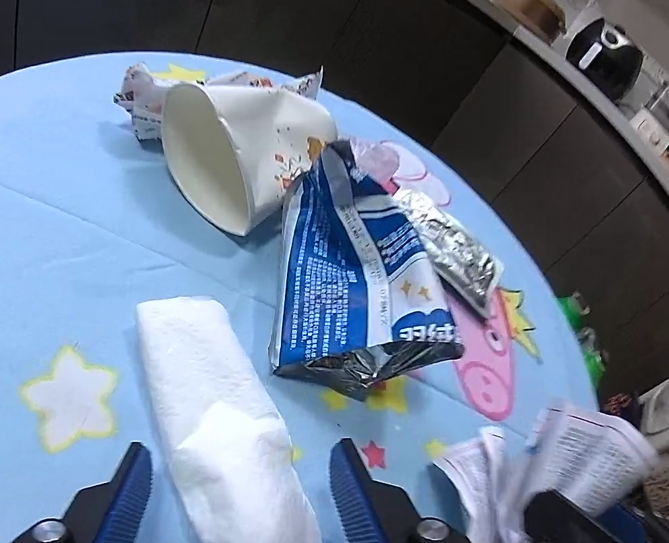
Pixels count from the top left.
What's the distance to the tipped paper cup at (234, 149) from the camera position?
Approx. 17.7 cm.
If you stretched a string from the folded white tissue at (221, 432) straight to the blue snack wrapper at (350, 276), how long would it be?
Approx. 9.1 cm.
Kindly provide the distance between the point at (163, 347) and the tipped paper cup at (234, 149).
Approx. 9.3 cm.
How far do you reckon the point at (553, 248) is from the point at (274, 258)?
Approx. 132.3 cm.
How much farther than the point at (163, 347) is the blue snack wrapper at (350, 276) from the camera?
Approx. 5.1 cm.
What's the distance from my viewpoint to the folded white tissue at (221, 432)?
Approx. 12.4 cm.
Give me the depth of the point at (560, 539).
Approx. 10.6 cm.
